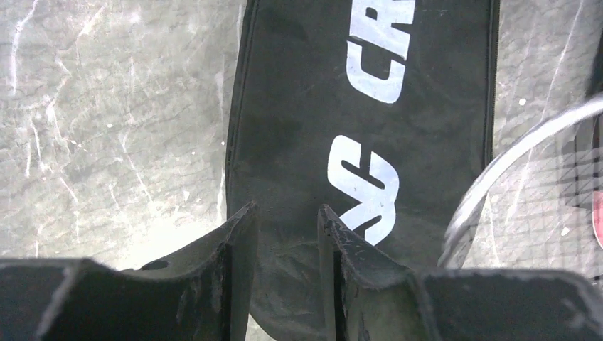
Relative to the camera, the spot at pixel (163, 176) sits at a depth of 22.9cm.
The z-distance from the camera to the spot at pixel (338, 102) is 24.3cm.
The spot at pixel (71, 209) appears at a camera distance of 22.0cm.
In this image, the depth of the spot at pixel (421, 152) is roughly 26.6cm.
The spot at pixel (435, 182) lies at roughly 27.4cm from the camera.
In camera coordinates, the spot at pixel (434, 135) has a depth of 26.5cm.
